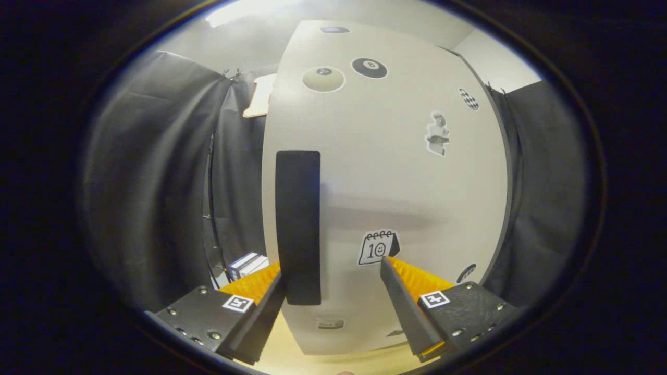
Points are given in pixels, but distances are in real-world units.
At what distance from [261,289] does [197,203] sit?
2.748 ft

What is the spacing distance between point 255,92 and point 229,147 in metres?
0.354

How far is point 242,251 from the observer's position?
70.9 centimetres

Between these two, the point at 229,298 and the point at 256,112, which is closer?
the point at 229,298

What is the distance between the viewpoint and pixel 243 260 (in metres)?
0.488

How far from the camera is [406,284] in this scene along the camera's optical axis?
95mm

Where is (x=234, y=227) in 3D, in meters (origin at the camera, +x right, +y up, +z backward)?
(-0.496, -0.185, -0.701)

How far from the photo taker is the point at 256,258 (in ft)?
1.734

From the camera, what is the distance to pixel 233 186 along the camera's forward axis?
69.1 cm

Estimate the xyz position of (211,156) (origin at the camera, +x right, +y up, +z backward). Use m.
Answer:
(-0.637, 0.220, -0.675)

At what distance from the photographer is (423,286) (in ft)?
0.287

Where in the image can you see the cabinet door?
[407, 172]

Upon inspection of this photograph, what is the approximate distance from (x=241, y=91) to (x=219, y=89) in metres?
0.160

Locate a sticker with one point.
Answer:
(466, 272)

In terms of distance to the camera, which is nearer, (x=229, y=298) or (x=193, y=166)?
(x=229, y=298)

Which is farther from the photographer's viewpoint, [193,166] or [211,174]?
[211,174]

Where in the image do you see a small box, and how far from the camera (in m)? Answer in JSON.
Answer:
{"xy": [244, 262], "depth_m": 0.480}

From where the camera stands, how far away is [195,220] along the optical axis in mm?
614

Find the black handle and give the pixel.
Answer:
(297, 224)

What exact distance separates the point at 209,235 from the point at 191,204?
0.683 ft

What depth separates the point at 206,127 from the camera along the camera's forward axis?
2.021 ft
